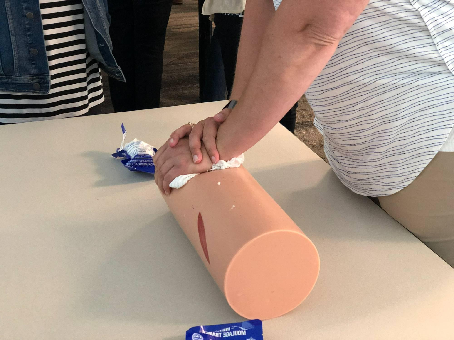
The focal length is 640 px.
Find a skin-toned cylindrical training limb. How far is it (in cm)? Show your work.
Location: (246, 242)
Opposite edges: (193, 178), (297, 303)
Span in pixels = sqrt((297 - 193)^2 + (303 - 178)^2) = 163 px
True span ≈ 27.0 cm
Distance from the camera = focal length * true span / span in pixels = 640 * 27.0 / 163 = 106.0 cm
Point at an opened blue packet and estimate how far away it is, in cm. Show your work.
Location: (136, 154)
Opposite edges: (121, 142), (154, 170)
Span in pixels = sqrt((154 - 121)^2 + (170 - 142)^2) = 43 px
True span ≈ 9.5 cm
Distance from the camera = focal length * true span / span in pixels = 640 * 9.5 / 43 = 141.4 cm
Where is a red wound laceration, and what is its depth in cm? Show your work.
Location: (203, 236)
Opposite edges: (198, 212), (208, 263)
Span in pixels = sqrt((208 - 198)^2 + (263 - 212)^2) = 52 px
True span ≈ 8.9 cm
Distance from the camera = focal length * true span / span in pixels = 640 * 8.9 / 52 = 109.5 cm
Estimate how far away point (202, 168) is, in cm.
119.8
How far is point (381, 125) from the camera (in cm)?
120.0
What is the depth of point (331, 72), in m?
1.225
